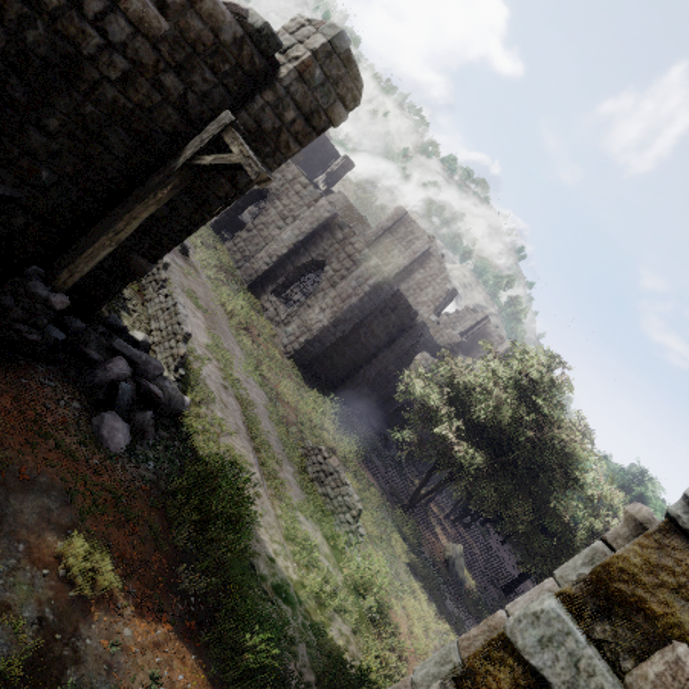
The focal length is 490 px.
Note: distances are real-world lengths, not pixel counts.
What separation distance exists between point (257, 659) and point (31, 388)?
505 cm

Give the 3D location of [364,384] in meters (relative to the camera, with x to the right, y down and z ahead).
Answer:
(1.14, 2.08, 26.39)

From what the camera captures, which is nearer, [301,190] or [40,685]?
[40,685]

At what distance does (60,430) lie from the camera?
739 cm

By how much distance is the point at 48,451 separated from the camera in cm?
689

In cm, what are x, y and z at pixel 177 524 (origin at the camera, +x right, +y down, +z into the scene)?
(-266, 288, 814)

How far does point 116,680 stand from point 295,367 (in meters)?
16.4

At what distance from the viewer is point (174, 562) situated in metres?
7.47

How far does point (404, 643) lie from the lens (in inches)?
476

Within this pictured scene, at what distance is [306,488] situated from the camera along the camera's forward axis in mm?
13228

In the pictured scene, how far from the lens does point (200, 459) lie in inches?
359

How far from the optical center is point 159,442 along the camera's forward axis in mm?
9352

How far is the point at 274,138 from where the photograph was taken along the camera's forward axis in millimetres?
8767

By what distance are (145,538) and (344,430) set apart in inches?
578

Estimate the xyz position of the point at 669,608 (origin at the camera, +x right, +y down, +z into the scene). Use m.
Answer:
(2.68, 2.17, 3.96)

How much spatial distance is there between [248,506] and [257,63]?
773 centimetres

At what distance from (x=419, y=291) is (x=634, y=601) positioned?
40449 mm

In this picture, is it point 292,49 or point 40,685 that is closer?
point 40,685

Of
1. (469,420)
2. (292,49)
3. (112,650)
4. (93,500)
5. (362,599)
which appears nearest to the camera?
(112,650)

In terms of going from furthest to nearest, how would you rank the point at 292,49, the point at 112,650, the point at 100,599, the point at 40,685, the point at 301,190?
the point at 301,190
the point at 292,49
the point at 100,599
the point at 112,650
the point at 40,685

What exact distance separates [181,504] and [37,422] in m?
2.67

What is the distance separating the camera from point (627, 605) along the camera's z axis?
4100 millimetres

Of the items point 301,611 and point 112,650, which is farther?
point 301,611
